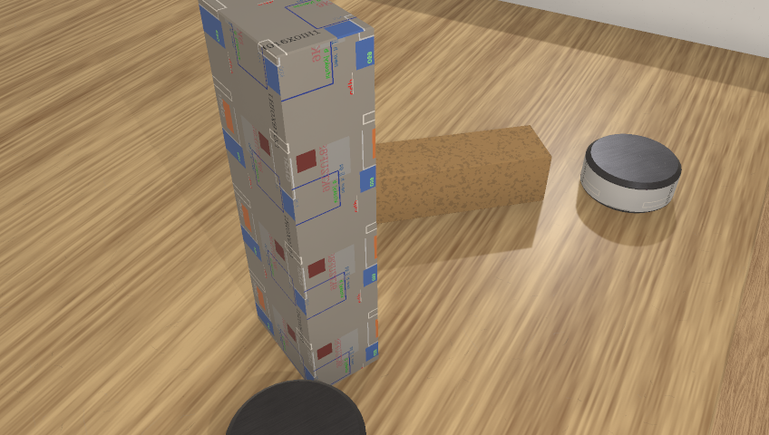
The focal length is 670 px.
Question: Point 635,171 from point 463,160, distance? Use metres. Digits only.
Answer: 0.155

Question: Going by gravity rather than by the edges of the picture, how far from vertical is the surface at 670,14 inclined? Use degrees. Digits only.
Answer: 0

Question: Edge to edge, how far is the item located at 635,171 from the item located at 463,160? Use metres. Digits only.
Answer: 0.041

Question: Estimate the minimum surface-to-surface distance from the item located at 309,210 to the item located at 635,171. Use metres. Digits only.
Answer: 0.264

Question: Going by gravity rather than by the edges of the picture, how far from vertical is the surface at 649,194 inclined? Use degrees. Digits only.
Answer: 0

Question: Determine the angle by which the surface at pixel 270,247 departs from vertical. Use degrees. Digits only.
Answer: 0

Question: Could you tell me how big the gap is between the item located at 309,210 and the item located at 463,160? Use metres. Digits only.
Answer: 0.070

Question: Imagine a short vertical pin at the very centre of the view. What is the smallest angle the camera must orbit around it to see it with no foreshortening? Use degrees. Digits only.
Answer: 41

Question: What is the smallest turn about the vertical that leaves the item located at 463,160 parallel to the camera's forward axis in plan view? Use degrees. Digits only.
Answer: 78

